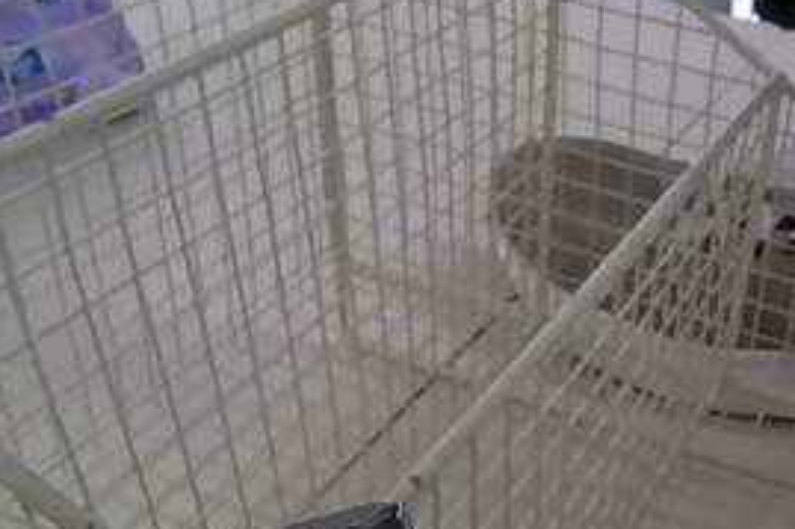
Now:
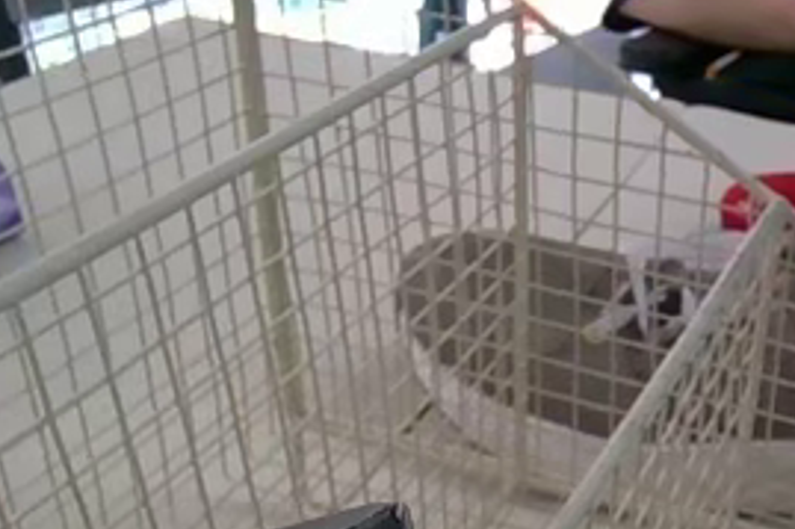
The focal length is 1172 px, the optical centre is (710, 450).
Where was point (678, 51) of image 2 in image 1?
out of view
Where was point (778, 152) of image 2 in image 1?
out of view
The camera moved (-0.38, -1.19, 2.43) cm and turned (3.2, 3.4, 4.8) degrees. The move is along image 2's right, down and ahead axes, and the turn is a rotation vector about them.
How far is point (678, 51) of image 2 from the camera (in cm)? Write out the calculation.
In image 1: out of view, so can't triangulate
Estimated depth ≈ 108.0 cm
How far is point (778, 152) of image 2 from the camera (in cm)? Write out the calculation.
In image 1: out of view, so can't triangulate
Estimated depth ≈ 70.7 cm
